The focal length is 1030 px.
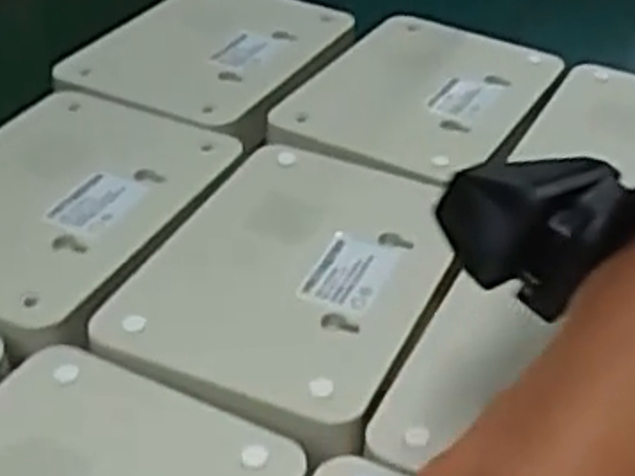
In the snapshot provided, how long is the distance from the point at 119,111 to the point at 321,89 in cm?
9.2

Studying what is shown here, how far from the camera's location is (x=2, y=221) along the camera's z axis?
1.325ft

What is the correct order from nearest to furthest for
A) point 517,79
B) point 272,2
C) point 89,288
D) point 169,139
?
point 89,288
point 169,139
point 517,79
point 272,2

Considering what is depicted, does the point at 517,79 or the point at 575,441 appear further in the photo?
the point at 517,79

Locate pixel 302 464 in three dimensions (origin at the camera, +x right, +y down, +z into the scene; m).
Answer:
(-0.004, 0.067, 0.313)

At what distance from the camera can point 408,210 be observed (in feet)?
1.35

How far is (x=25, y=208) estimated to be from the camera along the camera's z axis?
0.41 meters

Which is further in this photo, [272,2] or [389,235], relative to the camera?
[272,2]

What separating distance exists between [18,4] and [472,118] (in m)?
0.75

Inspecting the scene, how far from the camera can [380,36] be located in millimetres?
532

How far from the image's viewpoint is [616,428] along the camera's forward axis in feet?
0.70

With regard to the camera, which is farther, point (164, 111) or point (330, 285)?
point (164, 111)

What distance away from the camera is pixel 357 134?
0.45 m

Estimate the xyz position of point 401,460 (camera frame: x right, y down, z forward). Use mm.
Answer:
(26, 67, 318)

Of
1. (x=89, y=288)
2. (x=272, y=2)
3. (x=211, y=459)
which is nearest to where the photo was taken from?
(x=211, y=459)

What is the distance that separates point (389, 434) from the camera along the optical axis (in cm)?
32.4

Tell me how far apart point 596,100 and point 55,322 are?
0.27 m

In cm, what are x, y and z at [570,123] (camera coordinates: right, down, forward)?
(11.8, -5.3, 47.5)

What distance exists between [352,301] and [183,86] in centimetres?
16.0

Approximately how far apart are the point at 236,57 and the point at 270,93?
1.61 inches

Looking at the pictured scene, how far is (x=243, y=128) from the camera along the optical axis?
1.514 ft

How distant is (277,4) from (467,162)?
0.16m

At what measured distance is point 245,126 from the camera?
0.46m
